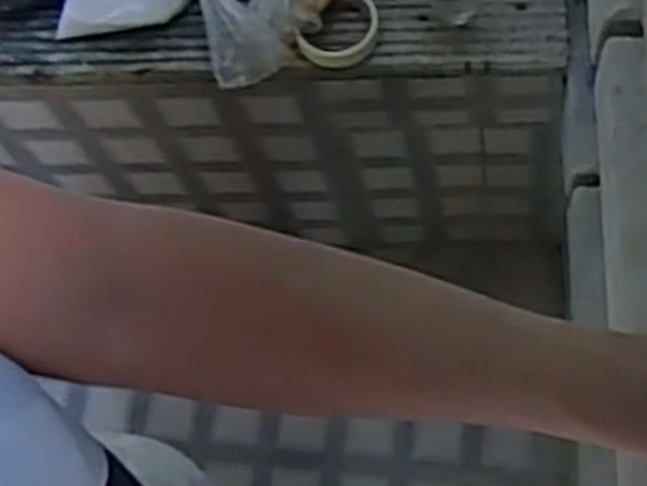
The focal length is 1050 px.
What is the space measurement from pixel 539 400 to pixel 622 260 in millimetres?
373

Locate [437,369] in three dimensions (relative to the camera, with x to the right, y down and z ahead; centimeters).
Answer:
(4.7, 5.1, 42.7)

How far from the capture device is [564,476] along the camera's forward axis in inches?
57.72

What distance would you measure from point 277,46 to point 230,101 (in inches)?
5.17

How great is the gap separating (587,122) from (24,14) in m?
0.63

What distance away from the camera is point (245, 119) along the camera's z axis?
125.7 centimetres

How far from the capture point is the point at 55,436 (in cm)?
41.3

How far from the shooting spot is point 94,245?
1.386 ft

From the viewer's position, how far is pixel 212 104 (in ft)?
4.05

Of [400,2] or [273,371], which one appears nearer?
[273,371]

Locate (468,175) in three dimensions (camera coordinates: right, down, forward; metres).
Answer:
(0.191, -0.089, 1.374)

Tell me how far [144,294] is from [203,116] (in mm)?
845

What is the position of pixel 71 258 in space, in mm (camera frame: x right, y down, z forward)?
(-97, 6, 421)

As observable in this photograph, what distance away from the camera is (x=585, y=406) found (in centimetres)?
42.1

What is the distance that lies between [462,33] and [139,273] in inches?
31.59

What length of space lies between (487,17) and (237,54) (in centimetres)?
27.8

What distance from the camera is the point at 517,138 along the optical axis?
128.9 cm

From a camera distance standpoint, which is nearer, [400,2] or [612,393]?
[612,393]

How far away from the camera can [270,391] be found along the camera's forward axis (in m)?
0.45

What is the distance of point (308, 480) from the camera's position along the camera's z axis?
1.55 meters
